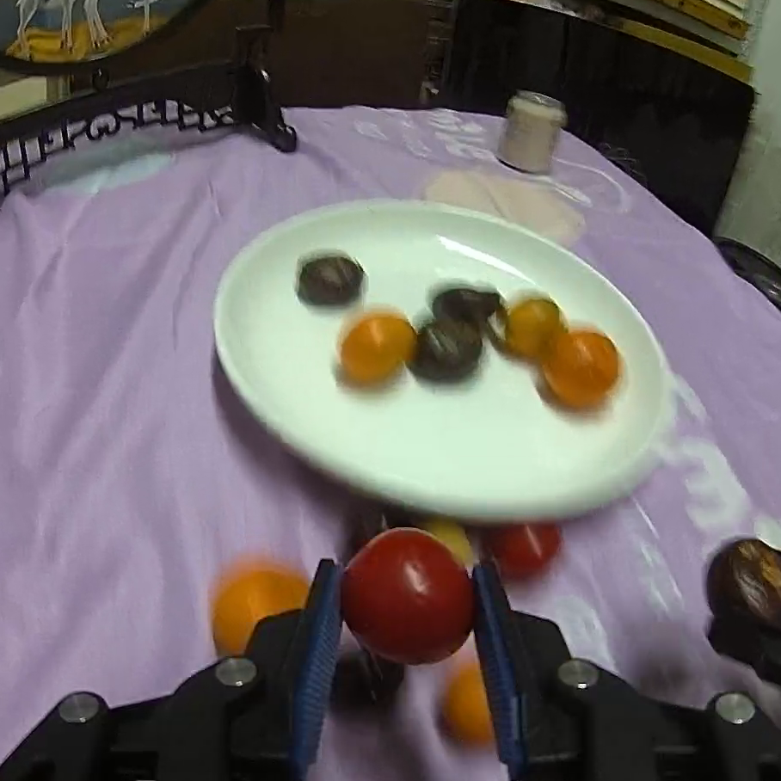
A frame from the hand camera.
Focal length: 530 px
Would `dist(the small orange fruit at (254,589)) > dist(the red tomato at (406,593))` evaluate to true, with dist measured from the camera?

yes

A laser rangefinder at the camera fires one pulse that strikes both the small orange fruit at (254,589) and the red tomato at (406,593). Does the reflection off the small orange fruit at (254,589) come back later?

yes

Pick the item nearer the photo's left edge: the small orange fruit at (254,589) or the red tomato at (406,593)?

the small orange fruit

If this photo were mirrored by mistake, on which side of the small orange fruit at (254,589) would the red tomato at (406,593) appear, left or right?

left

